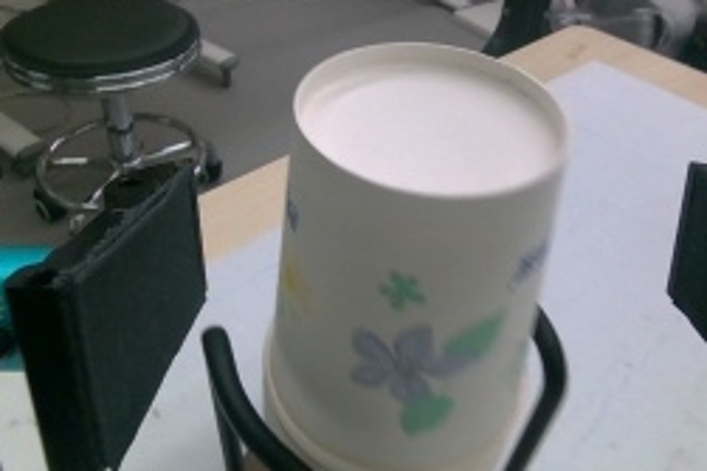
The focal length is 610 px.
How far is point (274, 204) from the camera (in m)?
0.397
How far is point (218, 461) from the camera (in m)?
0.261
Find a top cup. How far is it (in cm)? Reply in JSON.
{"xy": [421, 274], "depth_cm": 10.9}
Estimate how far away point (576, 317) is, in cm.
33.8
